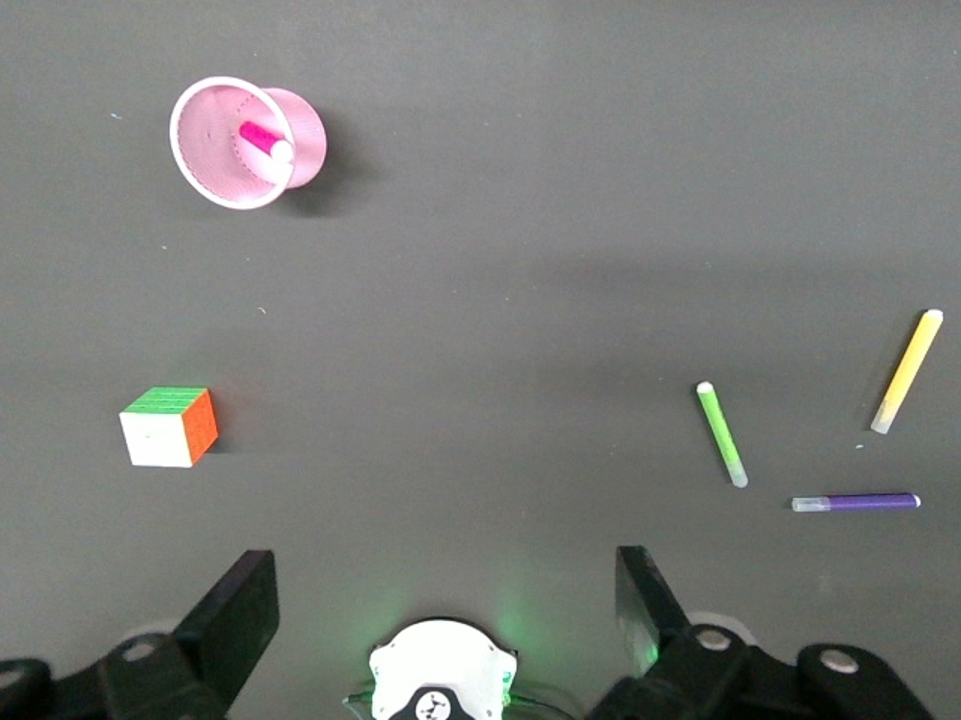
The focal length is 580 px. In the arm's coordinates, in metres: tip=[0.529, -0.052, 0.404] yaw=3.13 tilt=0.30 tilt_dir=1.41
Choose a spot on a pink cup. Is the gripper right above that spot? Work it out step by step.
Pink cup: pixel (287, 174)
Where the gripper would land: (492, 271)
Gap right in the image: about -0.147 m
Gap up in the image: about 0.094 m
Image right, in the arm's axes = (cos(yaw), sin(yaw)) = (cos(3.13), sin(3.13)) = (-1.000, 0.012)
Image up, in the arm's axes = (-sin(yaw), cos(yaw)) = (-0.012, -1.000)
Move = gap right * image right + gap up * image up = -0.147 * (-1.000, 0.012) + 0.094 * (-0.012, -1.000) = (0.146, -0.096) m
Goal = tip + move = (0.529, -0.052) + (0.146, -0.096) = (0.675, -0.148) m
Distance to move = sqrt(0.146^2 + (-0.096)^2) = 0.175 m
Lined up (within 0.02 m)? 0.175 >= 0.02, so no
